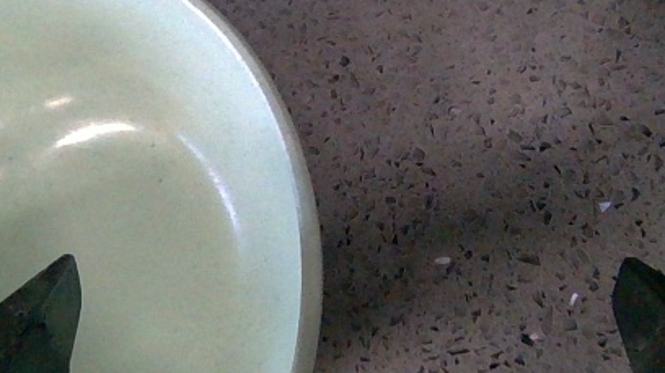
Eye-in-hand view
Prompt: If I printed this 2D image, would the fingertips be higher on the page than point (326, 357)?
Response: Yes.

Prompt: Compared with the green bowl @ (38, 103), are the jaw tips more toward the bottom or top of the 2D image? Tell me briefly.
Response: The jaw tips are closer to the bottom edge than the green bowl @ (38, 103).

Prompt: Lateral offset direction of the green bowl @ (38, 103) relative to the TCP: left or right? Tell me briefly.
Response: With respect to the fingers, the green bowl @ (38, 103) is located on the left.

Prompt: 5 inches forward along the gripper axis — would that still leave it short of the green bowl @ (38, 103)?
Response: No

